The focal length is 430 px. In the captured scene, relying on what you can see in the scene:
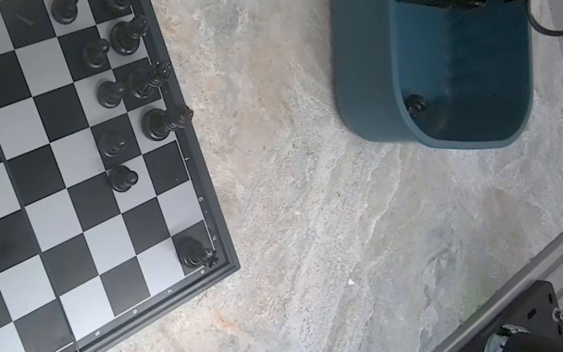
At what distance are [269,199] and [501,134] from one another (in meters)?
0.209

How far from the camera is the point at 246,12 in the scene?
13.84 inches

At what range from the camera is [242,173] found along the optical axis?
344mm

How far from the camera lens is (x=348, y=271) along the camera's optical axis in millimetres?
412

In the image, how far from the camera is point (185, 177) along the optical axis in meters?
0.288

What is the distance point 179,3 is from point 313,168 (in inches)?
6.65

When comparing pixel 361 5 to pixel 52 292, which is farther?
pixel 361 5

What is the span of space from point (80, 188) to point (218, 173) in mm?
116

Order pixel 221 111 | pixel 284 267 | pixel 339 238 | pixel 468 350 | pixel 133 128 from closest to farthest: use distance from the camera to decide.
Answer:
1. pixel 133 128
2. pixel 221 111
3. pixel 284 267
4. pixel 339 238
5. pixel 468 350

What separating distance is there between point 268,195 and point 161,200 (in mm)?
106

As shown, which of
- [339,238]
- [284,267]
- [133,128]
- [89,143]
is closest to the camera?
[89,143]

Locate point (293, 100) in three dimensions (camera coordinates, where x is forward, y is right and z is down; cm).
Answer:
(37.9, 0.5, -5.8)

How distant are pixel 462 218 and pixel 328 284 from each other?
0.181m

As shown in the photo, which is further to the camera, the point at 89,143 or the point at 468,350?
the point at 468,350

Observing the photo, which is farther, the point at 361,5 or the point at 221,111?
the point at 361,5

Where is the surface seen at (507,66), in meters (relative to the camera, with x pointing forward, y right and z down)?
(0.467, 0.182, -0.089)

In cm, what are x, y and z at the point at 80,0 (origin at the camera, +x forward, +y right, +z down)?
(24.2, -12.2, -10.3)

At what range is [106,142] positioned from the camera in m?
0.245

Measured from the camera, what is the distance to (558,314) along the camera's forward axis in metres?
0.580

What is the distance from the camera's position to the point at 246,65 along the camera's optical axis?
350mm

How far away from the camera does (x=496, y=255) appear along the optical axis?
0.545 meters

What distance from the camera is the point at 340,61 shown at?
0.398 meters

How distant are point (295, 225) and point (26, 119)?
0.231 meters
